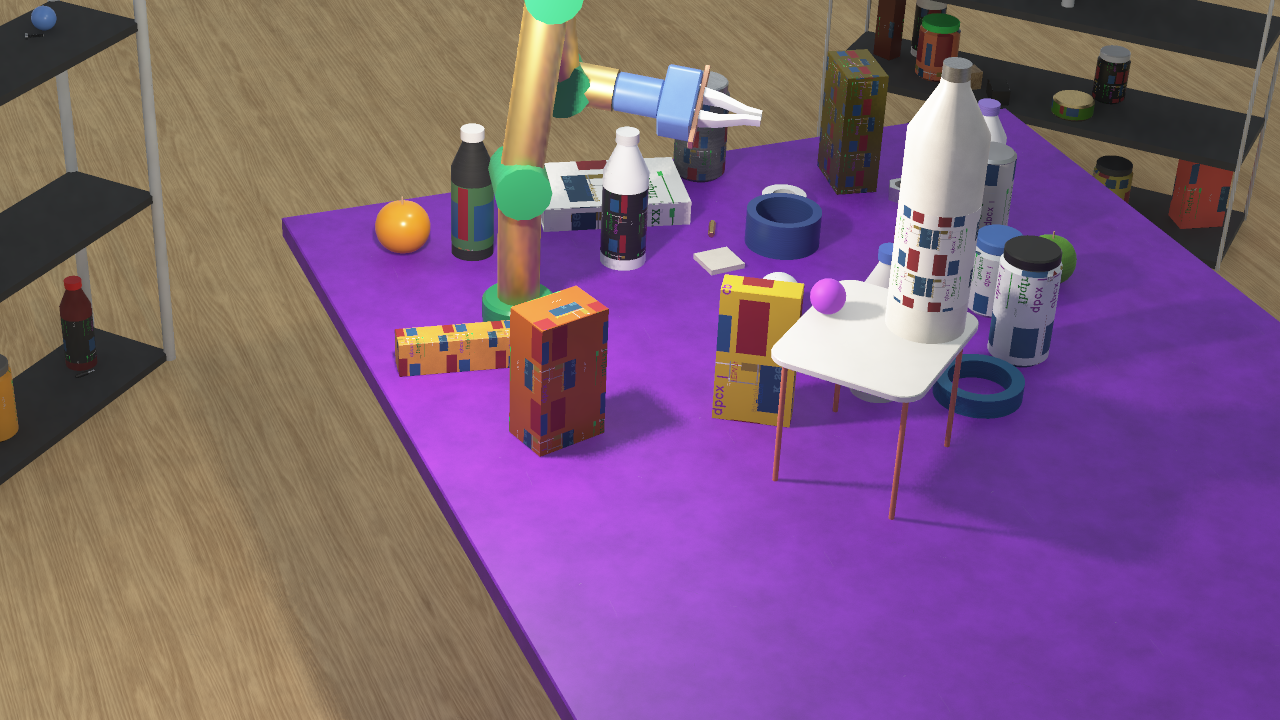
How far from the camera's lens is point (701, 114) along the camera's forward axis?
258.1cm

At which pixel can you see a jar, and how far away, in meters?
(1025, 300), 2.578 meters

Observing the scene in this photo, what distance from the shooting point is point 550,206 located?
9.419 ft

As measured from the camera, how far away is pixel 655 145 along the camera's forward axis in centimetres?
474.5

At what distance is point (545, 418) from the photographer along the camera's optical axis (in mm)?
2402

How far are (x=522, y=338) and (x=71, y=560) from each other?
131.2cm

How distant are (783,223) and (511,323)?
1.855ft

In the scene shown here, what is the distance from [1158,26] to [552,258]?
1.902 meters

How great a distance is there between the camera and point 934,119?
2227mm

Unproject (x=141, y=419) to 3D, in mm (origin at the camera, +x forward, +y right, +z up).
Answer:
(3739, -863, -103)

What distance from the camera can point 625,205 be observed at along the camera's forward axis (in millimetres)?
2750

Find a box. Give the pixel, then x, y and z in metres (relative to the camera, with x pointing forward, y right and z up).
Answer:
[749,349], at (2.452, 0.124, 0.012)

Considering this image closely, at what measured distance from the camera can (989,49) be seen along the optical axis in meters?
5.277

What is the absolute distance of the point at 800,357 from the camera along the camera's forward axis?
7.576 ft

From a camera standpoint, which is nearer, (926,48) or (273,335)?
(273,335)

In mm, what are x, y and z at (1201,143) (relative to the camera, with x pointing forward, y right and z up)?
(4314, 1122, 433)

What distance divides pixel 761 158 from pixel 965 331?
0.793 metres

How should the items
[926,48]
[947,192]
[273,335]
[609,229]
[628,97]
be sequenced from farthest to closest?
[926,48] > [273,335] > [609,229] > [628,97] > [947,192]

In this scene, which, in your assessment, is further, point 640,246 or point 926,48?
point 926,48
